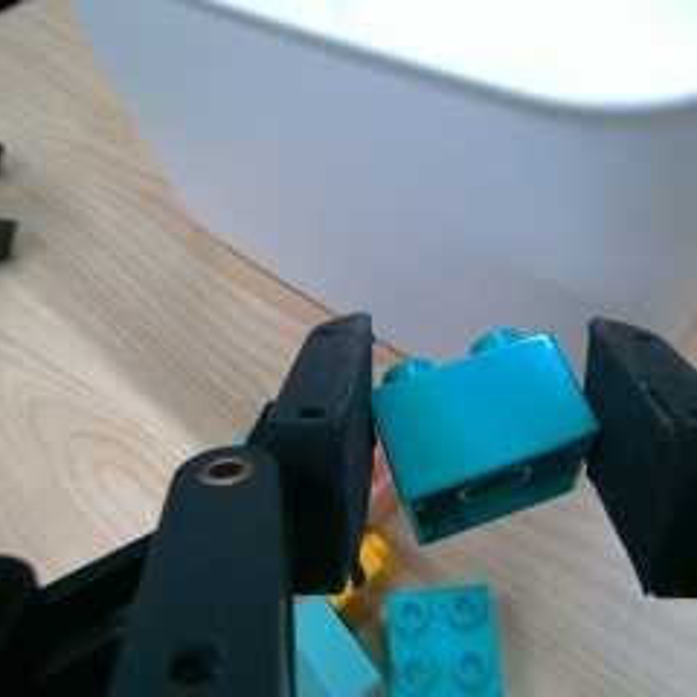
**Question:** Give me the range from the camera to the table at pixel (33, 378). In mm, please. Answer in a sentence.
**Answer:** In this image, the depth of the table at pixel (33, 378) is roughly 282 mm.

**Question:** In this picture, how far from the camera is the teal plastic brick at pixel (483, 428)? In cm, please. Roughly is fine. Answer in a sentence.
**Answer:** The distance from the camera to the teal plastic brick at pixel (483, 428) is 9 cm.

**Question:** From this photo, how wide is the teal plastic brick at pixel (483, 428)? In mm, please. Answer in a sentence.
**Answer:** The teal plastic brick at pixel (483, 428) measures 30 mm across.

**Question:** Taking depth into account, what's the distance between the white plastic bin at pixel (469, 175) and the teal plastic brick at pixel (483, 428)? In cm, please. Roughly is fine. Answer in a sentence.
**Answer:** The white plastic bin at pixel (469, 175) and the teal plastic brick at pixel (483, 428) sit about 7 cm from each other.

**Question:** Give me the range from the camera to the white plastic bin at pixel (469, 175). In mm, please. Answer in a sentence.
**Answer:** Seen from the camera, the white plastic bin at pixel (469, 175) lies at a depth of 146 mm.

